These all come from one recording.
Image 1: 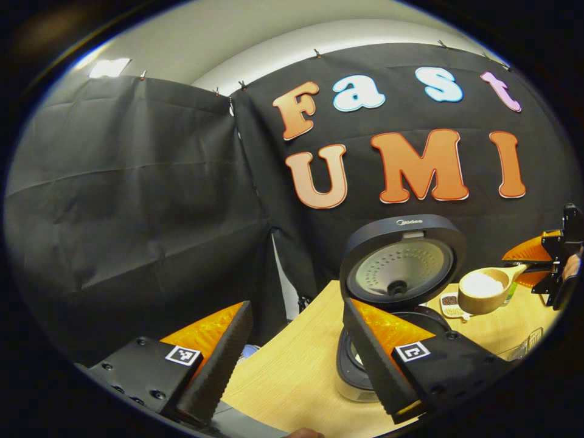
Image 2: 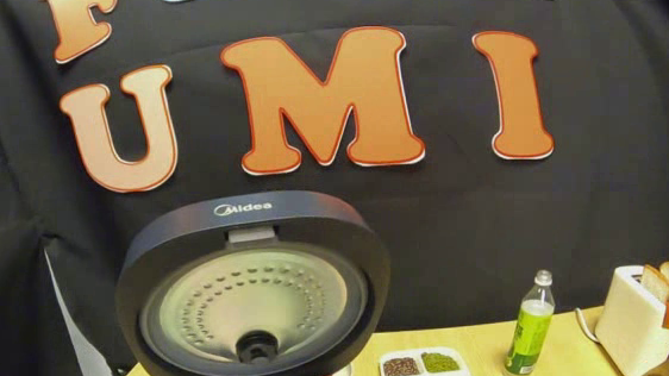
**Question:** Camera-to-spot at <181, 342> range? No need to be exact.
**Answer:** Maybe 31 cm.

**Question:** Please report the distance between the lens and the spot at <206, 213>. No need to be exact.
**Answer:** Depth: 25 cm.

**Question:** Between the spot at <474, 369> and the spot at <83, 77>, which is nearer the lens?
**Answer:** The spot at <474, 369>.

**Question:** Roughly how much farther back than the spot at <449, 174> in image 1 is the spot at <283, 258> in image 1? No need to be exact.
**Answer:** Something like 68 cm.

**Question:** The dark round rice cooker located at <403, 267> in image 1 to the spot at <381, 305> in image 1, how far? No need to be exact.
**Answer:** Estimated: 13 cm.

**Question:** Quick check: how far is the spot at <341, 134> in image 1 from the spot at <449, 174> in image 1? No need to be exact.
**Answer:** 50 cm

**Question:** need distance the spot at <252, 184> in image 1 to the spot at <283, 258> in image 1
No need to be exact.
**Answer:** Somewhere around 57 cm.

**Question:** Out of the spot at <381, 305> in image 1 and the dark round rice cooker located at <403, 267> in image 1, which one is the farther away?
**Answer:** Farther: the spot at <381, 305> in image 1

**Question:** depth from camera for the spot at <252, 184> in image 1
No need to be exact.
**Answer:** 115 cm.

